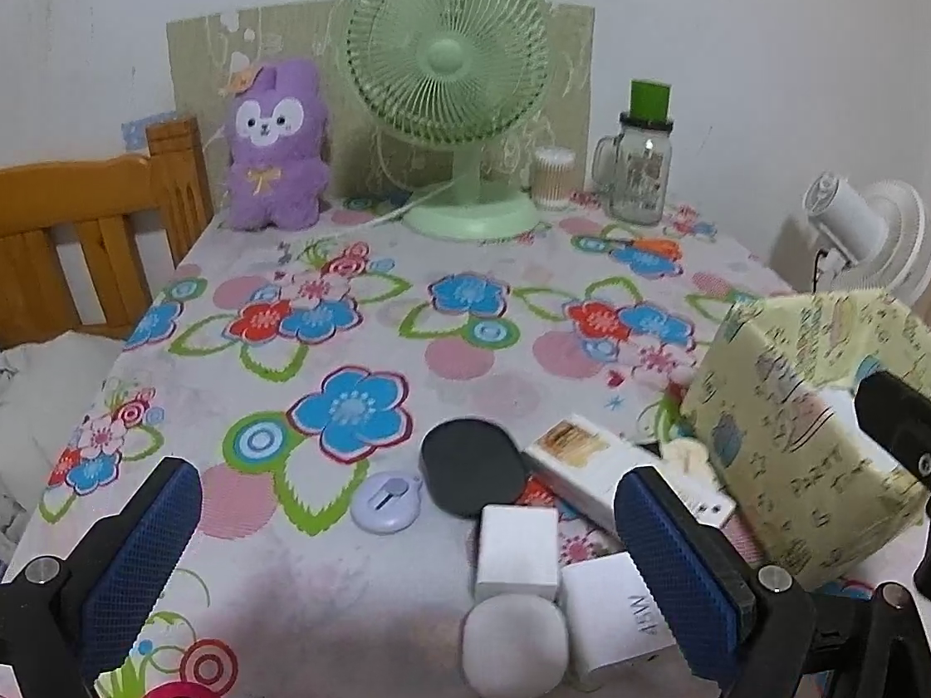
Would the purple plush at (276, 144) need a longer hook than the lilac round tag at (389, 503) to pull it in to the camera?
yes
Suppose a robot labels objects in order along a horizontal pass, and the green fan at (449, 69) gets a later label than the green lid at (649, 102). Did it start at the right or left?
right
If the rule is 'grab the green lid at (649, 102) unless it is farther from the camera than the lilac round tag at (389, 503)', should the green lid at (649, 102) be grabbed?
no
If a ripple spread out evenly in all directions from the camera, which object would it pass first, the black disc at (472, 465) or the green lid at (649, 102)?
the black disc
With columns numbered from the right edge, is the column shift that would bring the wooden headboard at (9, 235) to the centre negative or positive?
negative
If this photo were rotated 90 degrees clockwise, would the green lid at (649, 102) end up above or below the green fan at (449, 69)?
below
